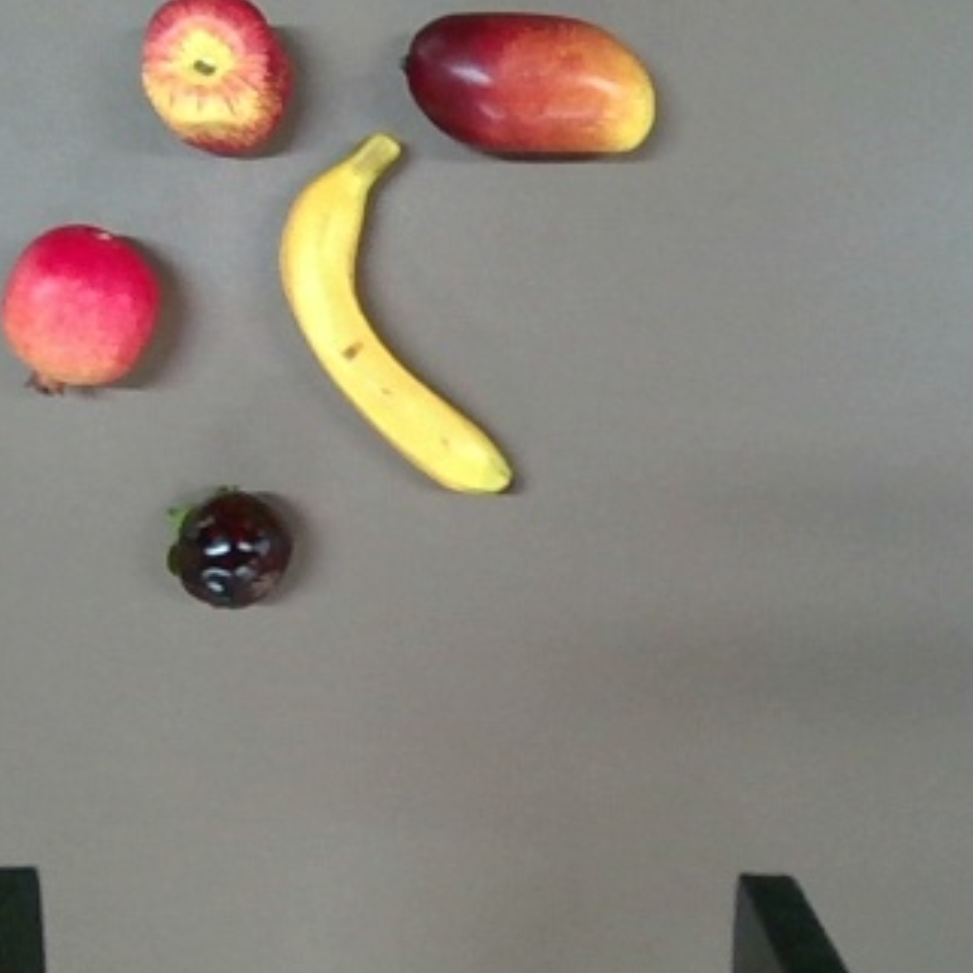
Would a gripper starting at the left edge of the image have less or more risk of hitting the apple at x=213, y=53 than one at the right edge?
More
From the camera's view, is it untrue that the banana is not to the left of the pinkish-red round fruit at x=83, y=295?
No
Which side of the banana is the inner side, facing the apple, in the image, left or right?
Left
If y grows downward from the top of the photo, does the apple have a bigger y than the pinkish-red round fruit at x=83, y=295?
No
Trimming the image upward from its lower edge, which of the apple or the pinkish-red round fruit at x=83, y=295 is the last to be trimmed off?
The apple
